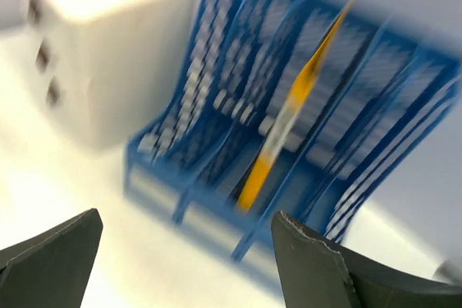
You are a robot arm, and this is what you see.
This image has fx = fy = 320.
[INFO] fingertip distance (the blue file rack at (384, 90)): 394 millimetres.
